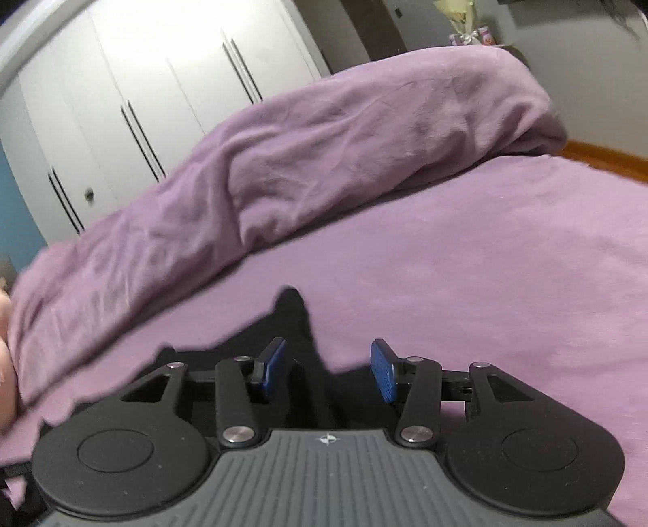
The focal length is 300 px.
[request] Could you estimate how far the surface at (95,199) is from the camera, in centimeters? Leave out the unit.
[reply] 164.9
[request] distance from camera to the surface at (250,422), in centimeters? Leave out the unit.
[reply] 6.1
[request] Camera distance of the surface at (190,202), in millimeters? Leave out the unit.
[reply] 414
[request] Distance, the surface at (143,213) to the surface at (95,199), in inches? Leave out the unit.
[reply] 73.7
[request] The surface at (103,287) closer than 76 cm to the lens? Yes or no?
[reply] yes
